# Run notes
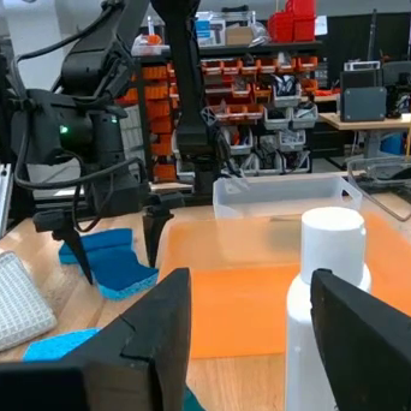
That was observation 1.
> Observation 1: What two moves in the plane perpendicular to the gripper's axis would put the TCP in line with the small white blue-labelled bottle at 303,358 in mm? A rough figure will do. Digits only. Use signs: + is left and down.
[-23, +54]
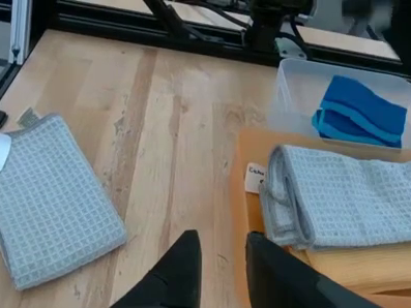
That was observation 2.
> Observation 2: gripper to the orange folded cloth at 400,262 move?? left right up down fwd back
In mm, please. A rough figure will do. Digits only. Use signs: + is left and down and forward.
[-181, +123, +173]
